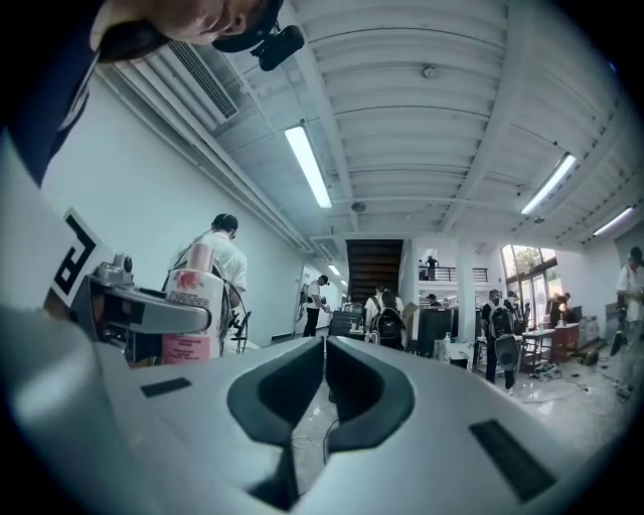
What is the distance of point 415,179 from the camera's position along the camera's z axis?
6.229 ft

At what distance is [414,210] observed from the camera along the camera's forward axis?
8.319 feet

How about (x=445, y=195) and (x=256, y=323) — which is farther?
(x=256, y=323)

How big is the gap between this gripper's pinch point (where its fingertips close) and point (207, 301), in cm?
12.6

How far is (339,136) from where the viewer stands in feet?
4.646

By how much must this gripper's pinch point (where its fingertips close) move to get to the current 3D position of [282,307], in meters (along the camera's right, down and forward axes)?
(-1.046, 1.180, 3.496)

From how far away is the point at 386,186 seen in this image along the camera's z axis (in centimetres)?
215.2

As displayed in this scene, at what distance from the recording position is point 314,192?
1.952 m

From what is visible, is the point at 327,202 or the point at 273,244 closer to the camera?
the point at 327,202

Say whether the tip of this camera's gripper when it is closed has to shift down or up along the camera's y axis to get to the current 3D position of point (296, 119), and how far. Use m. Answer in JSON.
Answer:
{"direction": "up", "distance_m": 1.627}

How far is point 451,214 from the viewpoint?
7.118 feet

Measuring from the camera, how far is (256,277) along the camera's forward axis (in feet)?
9.200

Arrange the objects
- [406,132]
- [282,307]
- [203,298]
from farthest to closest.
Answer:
[282,307] > [406,132] > [203,298]

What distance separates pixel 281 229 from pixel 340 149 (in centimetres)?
210.5

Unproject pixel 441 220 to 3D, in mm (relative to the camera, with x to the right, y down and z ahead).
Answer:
(2352, -748, 2579)

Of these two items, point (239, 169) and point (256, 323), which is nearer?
point (239, 169)

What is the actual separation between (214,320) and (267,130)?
220.6 cm

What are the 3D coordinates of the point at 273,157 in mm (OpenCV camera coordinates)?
(-735, -1439, 1881)

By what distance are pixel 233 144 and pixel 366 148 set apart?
5.956 feet

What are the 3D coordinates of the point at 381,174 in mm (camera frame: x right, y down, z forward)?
(826, -1203, 1955)

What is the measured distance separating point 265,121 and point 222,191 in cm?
126.0

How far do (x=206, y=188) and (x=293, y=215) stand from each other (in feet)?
5.868

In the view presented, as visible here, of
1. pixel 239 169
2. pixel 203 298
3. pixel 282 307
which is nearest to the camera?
pixel 203 298

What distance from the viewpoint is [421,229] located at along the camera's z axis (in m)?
2.836

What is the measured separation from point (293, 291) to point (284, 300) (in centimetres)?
45.7

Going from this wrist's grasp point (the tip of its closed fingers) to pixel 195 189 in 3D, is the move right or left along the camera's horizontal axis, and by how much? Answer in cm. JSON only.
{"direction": "left", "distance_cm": 176.2}

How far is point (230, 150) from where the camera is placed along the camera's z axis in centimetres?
174.7
